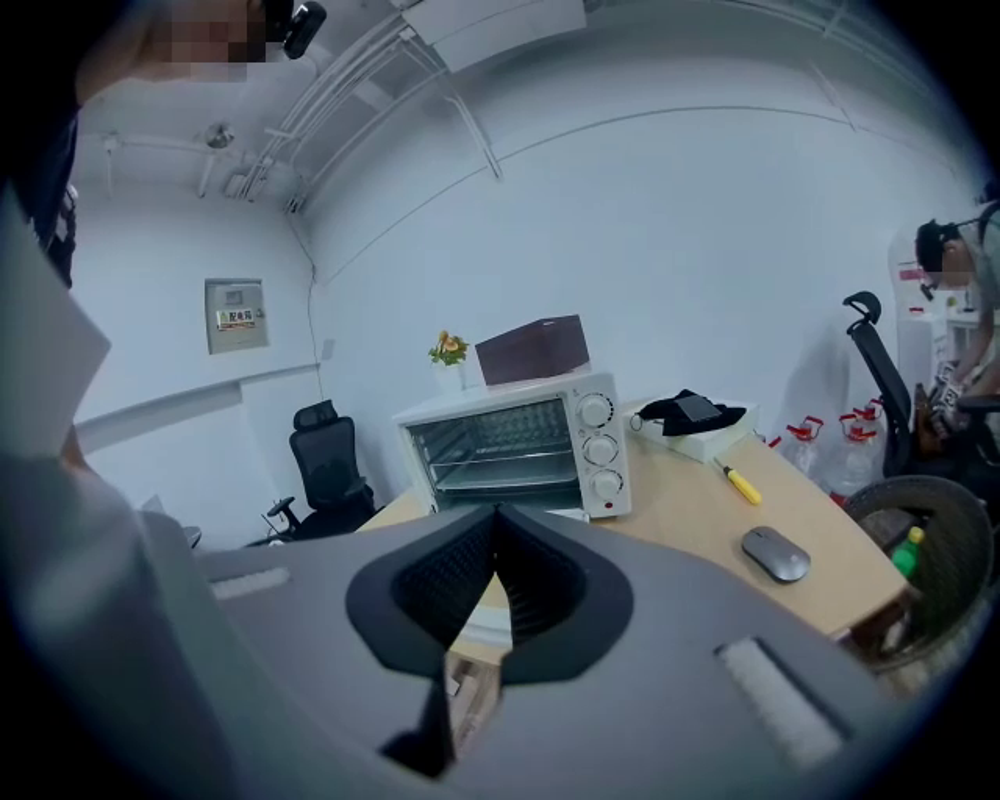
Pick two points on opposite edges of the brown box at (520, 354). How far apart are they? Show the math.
True span ≈ 22.2 cm
Endpoints: (480, 364), (583, 339)
Span in the image = √((583 - 480)² + (364 - 339)²) = 106 px
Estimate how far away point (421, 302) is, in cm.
130.2
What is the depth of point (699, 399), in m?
0.555
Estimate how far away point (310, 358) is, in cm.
156.3
